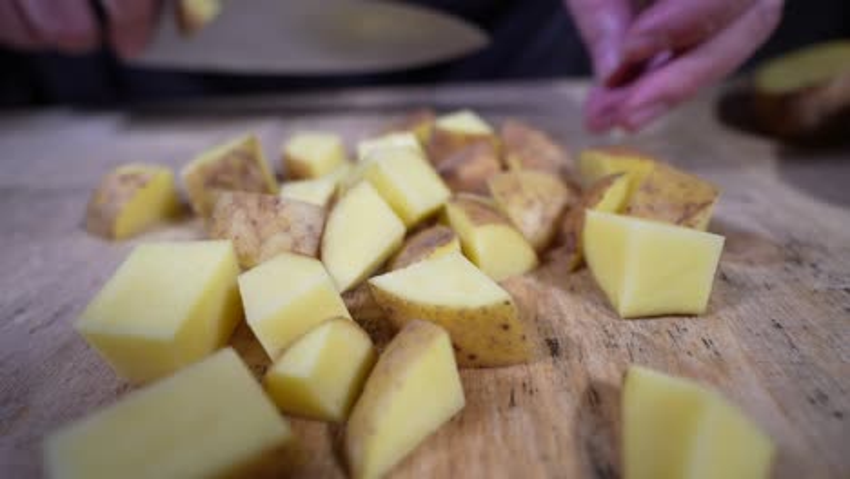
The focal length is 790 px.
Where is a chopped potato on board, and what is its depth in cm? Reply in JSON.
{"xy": [164, 307], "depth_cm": 15.3}
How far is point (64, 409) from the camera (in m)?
0.155
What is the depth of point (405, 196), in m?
0.196
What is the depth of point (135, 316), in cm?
15.2
